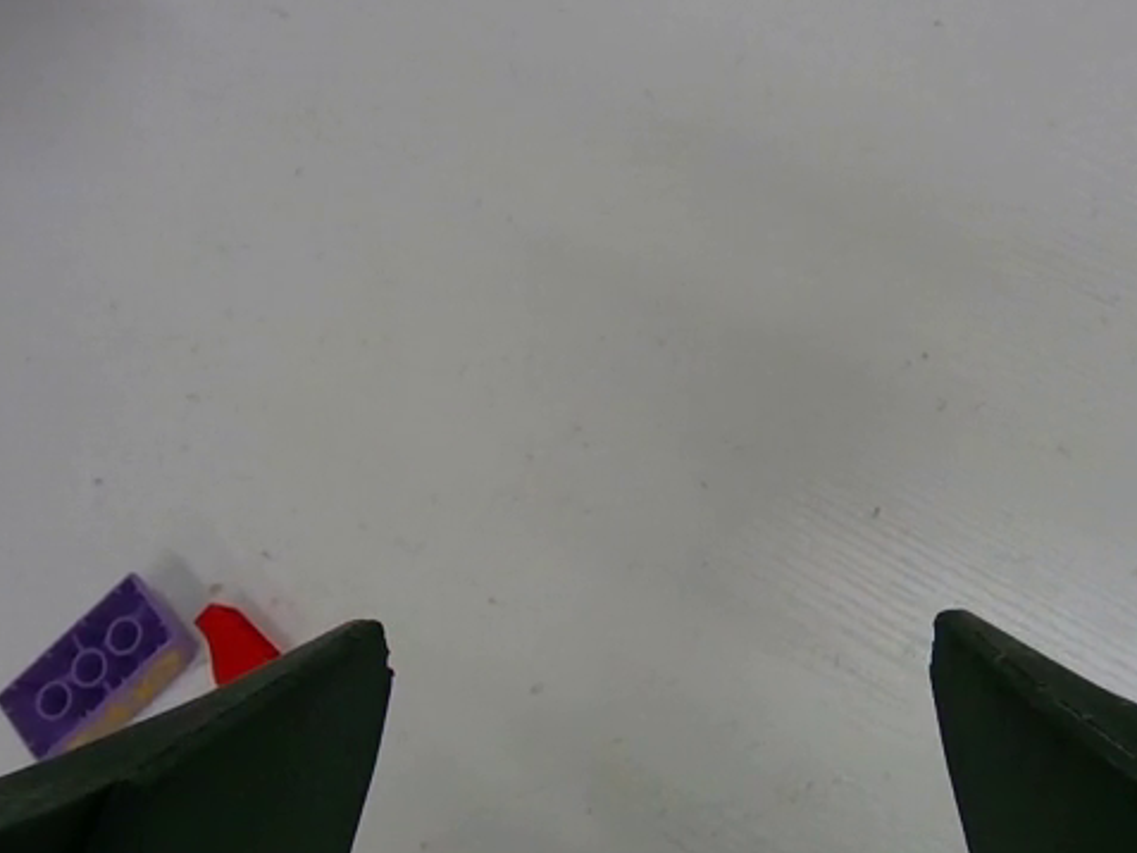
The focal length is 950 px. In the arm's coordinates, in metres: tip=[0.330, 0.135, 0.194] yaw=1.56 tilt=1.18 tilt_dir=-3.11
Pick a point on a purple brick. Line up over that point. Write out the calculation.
Purple brick: pixel (127, 649)
Spot straight below the gripper: (740, 723)
Error right in the image ≈ -0.209 m
Error up in the image ≈ 0.029 m
Image right, in the arm's axes = (cos(yaw), sin(yaw)) = (cos(1.56), sin(1.56)) = (0.011, 1.000)
Image up, in the arm's axes = (-sin(yaw), cos(yaw)) = (-1.000, 0.011)
Move = error right * image right + error up * image up = -0.209 * (0.011, 1.000) + 0.029 * (-1.000, 0.011) = (-0.031, -0.209) m
New position = tip + move = (0.330, 0.135) + (-0.031, -0.209) = (0.299, -0.074) m
Distance to move = sqrt((-0.031)^2 + (-0.209)^2) = 0.211 m
Lined up already (within 0.02 m)? 0.211 >= 0.02, so no
